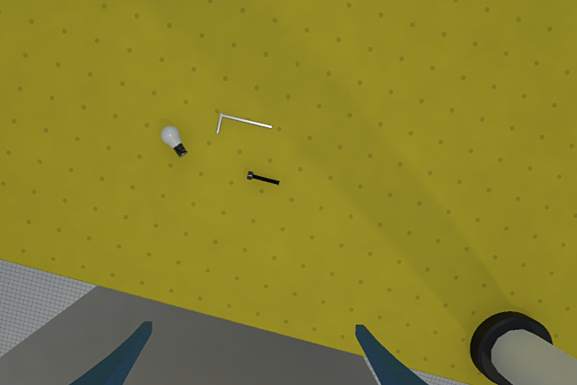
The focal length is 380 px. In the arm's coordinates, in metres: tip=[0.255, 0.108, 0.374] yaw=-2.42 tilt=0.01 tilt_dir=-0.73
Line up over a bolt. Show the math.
Bolt: pixel (261, 178)
Going straight down, the gripper lands at: (256, 220)
Offset right in the image ≈ 0.005 m
Offset up in the image ≈ 0.050 m
Image right, in the arm's axes = (cos(yaw), sin(yaw)) = (cos(-2.42), sin(-2.42)) = (-0.751, -0.661)
Image up, in the arm's axes = (-sin(yaw), cos(yaw)) = (0.661, -0.751)
Move = offset right * image right + offset up * image up = 0.005 * (-0.751, -0.661) + 0.050 * (0.661, -0.751) = (0.029, -0.041) m
Goal = tip + move = (0.255, 0.108) + (0.029, -0.041) = (0.284, 0.067) m
Length of the move = sqrt(0.029^2 + (-0.041)^2) = 0.050 m
Lined up to begin with (within 0.02 m)? 0.050 >= 0.02, so no
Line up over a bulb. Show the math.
Bulb: pixel (173, 140)
Going straight down, the gripper lands at: (256, 220)
Offset right in the image ≈ -0.091 m
Offset up in the image ≈ 0.090 m
Image right, in the arm's axes = (cos(yaw), sin(yaw)) = (cos(-2.42), sin(-2.42)) = (-0.751, -0.661)
Image up, in the arm's axes = (-sin(yaw), cos(yaw)) = (0.661, -0.751)
Move = offset right * image right + offset up * image up = -0.091 * (-0.751, -0.661) + 0.090 * (0.661, -0.751) = (0.128, -0.007) m
Goal = tip + move = (0.255, 0.108) + (0.128, -0.007) = (0.383, 0.101) m
Length of the move = sqrt(0.128^2 + (-0.007)^2) = 0.128 m
Lined up to begin with (within 0.02 m)? 0.128 >= 0.02, so no
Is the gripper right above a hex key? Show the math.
Hex key: pixel (240, 120)
Going straight down, the gripper lands at: (256, 220)
Offset right in the image ≈ -0.020 m
Offset up in the image ≈ 0.114 m
Image right, in the arm's axes = (cos(yaw), sin(yaw)) = (cos(-2.42), sin(-2.42)) = (-0.751, -0.661)
Image up, in the arm's axes = (-sin(yaw), cos(yaw)) = (0.661, -0.751)
Move = offset right * image right + offset up * image up = -0.020 * (-0.751, -0.661) + 0.114 * (0.661, -0.751) = (0.090, -0.072) m
Goal = tip + move = (0.255, 0.108) + (0.090, -0.072) = (0.345, 0.036) m
Length of the move = sqrt(0.090^2 + (-0.072)^2) = 0.115 m
Lined up (within 0.02 m)? 0.115 >= 0.02, so no
